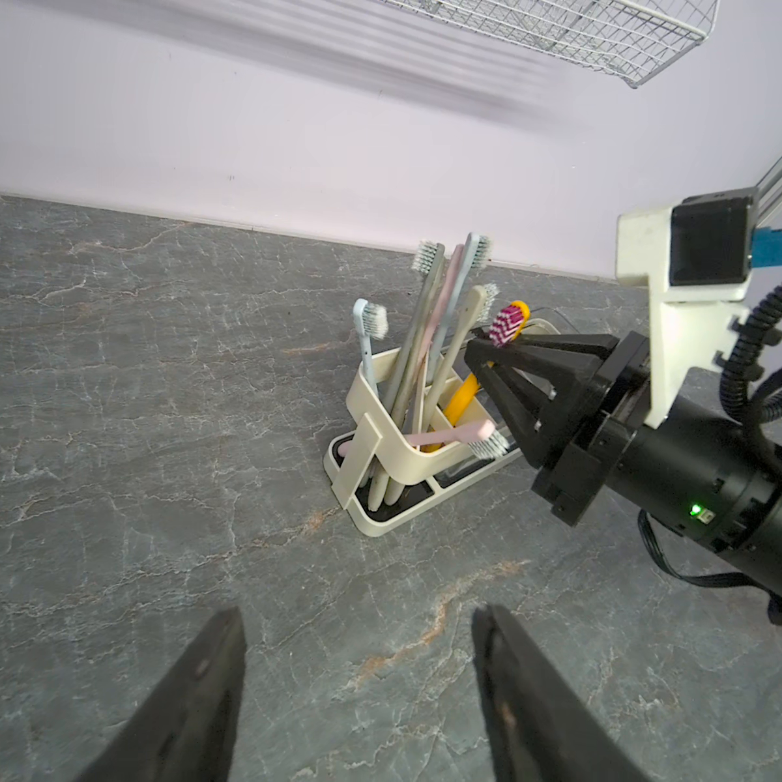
The side-to-side move that centers the gripper on the cream toothbrush holder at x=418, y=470 is 4.2 cm right.
Looking down the gripper's axis, the fingertips are behind the cream toothbrush holder by 16.3 cm.
